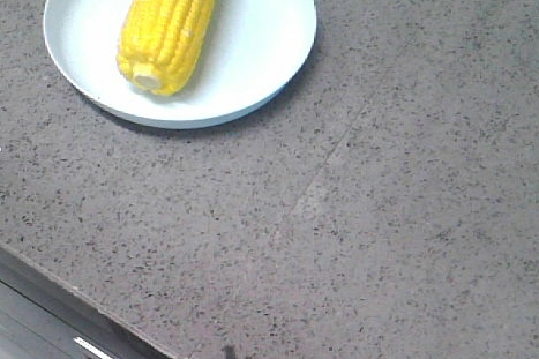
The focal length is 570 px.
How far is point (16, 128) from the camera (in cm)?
36.6
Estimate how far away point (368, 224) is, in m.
0.34
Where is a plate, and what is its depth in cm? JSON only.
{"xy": [260, 35], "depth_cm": 40.5}
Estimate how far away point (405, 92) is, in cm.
38.7
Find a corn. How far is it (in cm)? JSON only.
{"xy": [163, 35], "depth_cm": 34.7}
